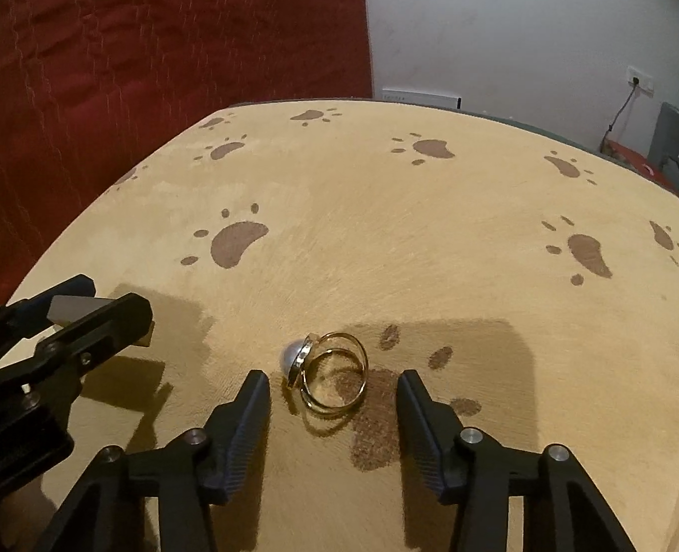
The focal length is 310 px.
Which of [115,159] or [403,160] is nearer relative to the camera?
[403,160]

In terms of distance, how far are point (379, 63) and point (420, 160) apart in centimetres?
144.9

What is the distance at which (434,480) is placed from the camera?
6.5 cm

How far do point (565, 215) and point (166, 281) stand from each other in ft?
0.97

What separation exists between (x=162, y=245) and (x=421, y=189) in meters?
0.20

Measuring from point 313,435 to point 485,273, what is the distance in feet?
0.41

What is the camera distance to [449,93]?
4.205 ft

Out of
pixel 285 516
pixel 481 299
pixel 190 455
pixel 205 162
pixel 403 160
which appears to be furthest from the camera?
pixel 205 162

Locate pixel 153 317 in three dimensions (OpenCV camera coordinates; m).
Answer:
(-0.112, 0.024, 0.161)

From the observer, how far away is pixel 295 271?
174 mm

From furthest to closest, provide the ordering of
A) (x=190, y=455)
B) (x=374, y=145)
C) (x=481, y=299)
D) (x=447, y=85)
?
1. (x=447, y=85)
2. (x=374, y=145)
3. (x=481, y=299)
4. (x=190, y=455)

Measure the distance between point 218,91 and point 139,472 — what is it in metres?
0.61

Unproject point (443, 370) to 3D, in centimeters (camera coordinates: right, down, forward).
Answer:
(4.6, 4.1, 12.7)

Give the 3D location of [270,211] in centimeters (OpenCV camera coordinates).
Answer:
(-4.9, -4.7, 21.7)

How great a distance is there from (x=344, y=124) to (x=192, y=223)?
0.666 feet

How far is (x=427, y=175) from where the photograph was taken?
9.15 inches

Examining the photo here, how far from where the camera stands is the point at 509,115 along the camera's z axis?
121.7 centimetres

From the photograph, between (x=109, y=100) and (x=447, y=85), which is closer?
(x=109, y=100)

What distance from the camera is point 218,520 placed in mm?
88

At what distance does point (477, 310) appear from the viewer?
146mm

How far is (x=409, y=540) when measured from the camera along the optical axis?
0.264 ft

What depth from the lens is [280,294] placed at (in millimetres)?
164

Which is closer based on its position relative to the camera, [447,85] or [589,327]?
[589,327]
